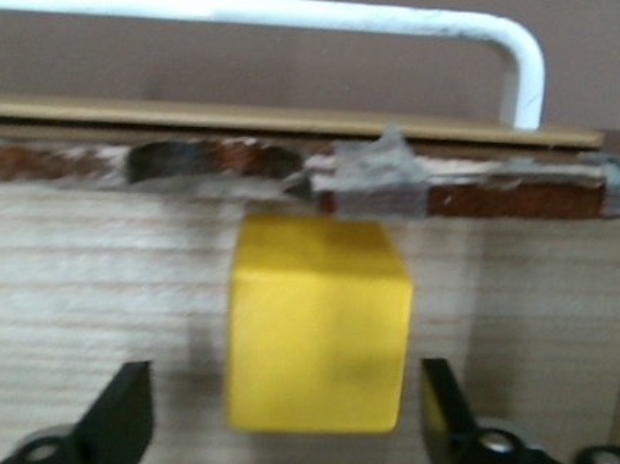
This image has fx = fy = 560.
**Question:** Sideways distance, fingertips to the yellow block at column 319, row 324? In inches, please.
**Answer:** Right 0.4 in

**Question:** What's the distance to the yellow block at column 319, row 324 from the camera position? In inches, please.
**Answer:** 5.6 in

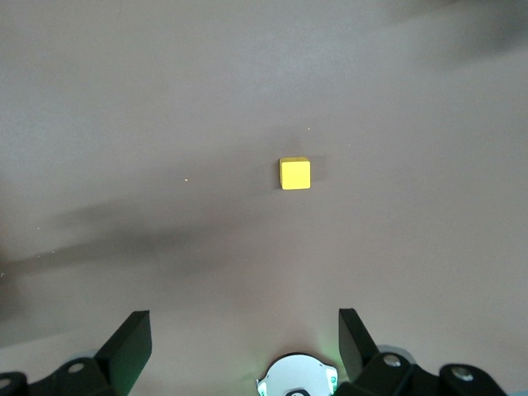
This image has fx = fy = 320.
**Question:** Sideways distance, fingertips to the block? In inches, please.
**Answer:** Right 2.5 in

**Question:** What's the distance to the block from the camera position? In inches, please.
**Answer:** 21.9 in

